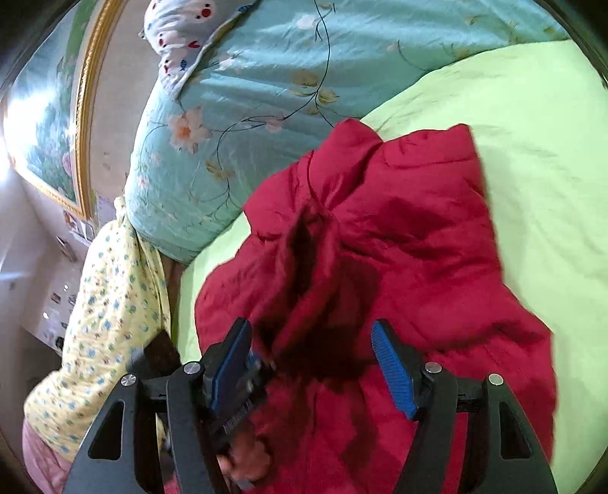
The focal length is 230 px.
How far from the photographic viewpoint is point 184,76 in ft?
0.902

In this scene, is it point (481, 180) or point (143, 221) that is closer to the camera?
point (481, 180)

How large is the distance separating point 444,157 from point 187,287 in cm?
83.1

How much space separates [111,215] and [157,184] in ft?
3.143

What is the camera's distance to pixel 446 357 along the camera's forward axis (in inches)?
5.16

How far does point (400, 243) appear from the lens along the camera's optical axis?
19.9 centimetres

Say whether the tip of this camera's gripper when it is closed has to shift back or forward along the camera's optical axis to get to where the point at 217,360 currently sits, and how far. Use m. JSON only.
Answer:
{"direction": "back", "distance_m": 0.050}

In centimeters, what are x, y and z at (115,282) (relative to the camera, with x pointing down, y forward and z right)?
(7.9, 60.8, -67.1)

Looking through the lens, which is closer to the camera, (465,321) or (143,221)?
(465,321)

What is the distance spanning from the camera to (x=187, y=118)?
344 millimetres

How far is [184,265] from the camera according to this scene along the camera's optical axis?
84.9cm

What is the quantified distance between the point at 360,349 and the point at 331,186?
0.667 feet

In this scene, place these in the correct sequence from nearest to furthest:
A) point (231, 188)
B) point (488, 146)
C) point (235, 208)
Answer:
point (488, 146)
point (231, 188)
point (235, 208)

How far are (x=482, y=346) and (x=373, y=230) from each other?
0.138 m

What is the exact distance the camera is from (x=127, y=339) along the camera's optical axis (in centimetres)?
54.4

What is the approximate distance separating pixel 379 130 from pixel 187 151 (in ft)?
1.232

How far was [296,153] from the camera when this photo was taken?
414 mm

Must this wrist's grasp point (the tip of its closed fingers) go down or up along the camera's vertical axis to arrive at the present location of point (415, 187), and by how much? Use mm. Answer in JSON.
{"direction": "up", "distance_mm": 93}

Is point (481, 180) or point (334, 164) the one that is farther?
point (334, 164)

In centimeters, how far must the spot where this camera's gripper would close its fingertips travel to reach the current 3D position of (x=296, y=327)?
5.5

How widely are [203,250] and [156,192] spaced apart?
0.888ft

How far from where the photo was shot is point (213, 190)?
0.496 m

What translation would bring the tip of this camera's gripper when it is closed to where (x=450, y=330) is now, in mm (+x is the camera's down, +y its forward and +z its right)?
(12, 6, 97)

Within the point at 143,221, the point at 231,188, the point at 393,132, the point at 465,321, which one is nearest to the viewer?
the point at 465,321

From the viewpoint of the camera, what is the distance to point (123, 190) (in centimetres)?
85.0

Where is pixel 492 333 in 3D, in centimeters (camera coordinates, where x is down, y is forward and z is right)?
(4.9, 11.4, 12.3)

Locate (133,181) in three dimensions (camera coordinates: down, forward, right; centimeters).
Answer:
(-22.7, 51.5, -50.7)
